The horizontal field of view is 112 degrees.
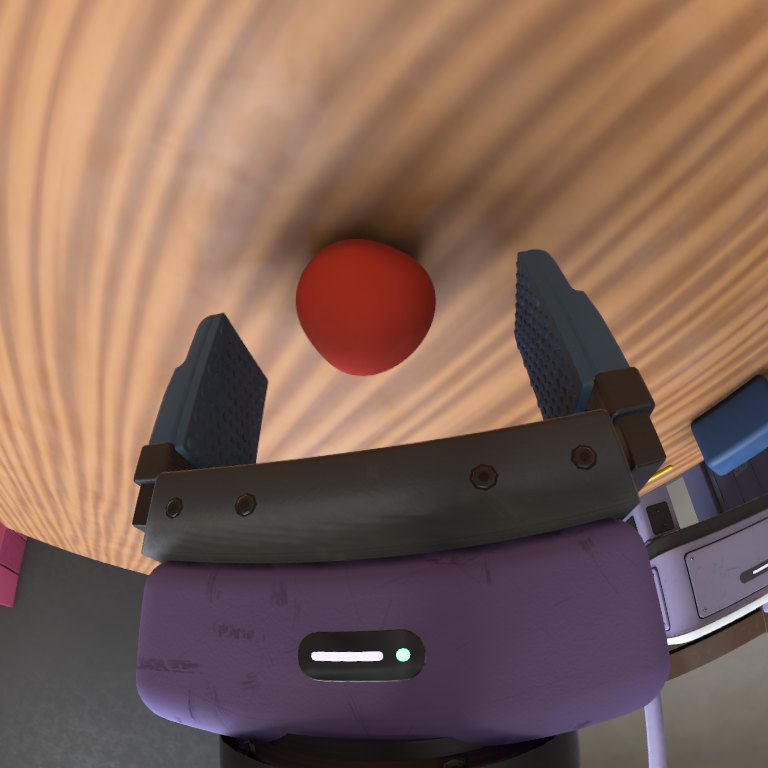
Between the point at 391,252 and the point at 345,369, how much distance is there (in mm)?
43

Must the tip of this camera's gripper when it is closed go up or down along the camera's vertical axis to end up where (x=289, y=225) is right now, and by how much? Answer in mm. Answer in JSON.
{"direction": "up", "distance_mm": 39}

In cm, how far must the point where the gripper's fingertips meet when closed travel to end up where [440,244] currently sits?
4.7

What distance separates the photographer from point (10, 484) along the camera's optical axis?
34.4 cm

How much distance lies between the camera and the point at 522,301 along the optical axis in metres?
0.11

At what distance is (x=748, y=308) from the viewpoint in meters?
0.17

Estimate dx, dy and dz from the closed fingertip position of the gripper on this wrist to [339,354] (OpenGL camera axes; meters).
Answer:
(-0.012, -0.011, 0.000)

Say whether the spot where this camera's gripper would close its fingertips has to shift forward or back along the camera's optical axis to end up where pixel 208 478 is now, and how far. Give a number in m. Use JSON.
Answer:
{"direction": "back", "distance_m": 0.057}

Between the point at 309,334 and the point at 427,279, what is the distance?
45 millimetres

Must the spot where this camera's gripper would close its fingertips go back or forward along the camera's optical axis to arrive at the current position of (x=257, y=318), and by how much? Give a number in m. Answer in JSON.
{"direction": "forward", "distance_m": 0.043}

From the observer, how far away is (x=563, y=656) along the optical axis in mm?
41

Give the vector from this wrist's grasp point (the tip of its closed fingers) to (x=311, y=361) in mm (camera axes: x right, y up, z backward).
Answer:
(-34, -9, -68)

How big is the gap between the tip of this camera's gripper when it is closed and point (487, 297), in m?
0.07

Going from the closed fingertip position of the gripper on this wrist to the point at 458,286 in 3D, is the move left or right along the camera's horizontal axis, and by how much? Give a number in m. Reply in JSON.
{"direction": "right", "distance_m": 0.035}

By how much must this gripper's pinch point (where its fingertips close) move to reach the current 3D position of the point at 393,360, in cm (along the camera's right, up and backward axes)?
(0.6, -1.3, 0.0)

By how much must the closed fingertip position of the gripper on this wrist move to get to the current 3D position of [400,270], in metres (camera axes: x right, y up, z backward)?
(0.008, 0.015, 0.009)

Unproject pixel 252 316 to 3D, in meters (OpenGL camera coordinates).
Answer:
(-0.061, 0.031, -0.172)

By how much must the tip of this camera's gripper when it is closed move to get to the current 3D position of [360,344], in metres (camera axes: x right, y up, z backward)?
(-0.005, -0.008, 0.006)

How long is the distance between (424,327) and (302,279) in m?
0.05

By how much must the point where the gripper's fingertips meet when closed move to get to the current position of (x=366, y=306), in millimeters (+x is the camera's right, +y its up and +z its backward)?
(-3, 3, 11)
